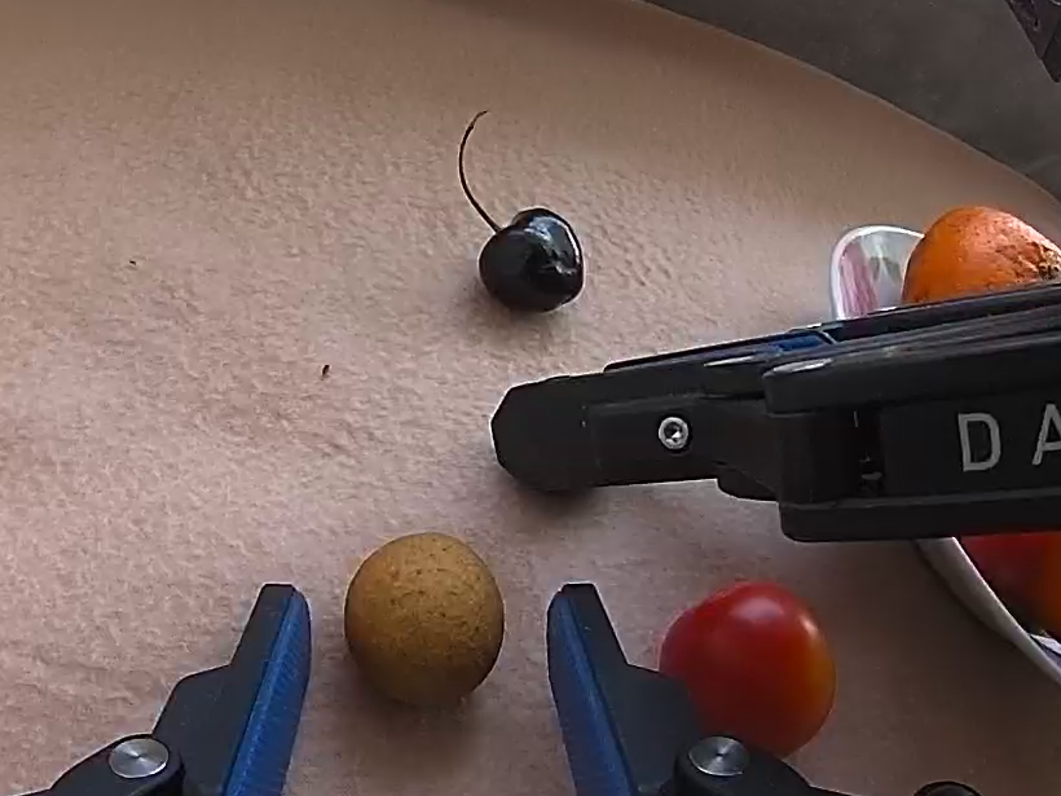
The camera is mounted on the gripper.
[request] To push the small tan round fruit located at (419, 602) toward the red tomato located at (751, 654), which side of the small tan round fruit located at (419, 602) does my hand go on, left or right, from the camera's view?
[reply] Left.
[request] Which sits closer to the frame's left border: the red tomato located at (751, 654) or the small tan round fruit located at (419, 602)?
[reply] The small tan round fruit.
